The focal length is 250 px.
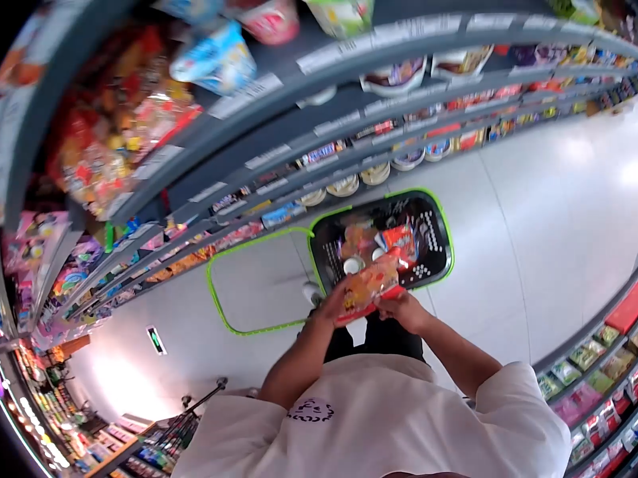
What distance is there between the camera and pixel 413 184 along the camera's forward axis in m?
1.136

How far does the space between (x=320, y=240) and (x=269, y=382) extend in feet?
2.058

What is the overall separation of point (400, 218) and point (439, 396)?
2.963ft

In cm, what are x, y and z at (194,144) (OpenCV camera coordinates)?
(-19.2, -14.2, 31.9)

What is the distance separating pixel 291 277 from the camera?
1.287m

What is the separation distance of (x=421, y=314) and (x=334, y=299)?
8.53 inches

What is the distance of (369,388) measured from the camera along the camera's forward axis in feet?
1.082

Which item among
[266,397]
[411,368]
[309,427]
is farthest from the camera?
[411,368]

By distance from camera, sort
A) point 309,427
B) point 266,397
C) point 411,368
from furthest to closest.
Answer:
point 411,368 → point 266,397 → point 309,427

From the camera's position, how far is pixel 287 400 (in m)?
0.347

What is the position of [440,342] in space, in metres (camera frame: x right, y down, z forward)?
(0.227, 0.199, 0.395)

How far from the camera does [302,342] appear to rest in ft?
1.590

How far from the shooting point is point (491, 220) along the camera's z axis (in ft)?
3.614

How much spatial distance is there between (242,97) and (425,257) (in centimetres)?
97.0

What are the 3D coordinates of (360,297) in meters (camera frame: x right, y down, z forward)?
(0.097, 0.139, 0.564)

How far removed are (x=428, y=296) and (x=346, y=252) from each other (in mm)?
515

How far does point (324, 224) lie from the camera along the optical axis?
96.4 centimetres

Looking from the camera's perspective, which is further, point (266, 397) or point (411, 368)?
point (411, 368)

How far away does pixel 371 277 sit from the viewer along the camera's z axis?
1.701 feet

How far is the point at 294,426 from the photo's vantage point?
0.773 ft

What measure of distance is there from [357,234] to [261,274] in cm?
51.1
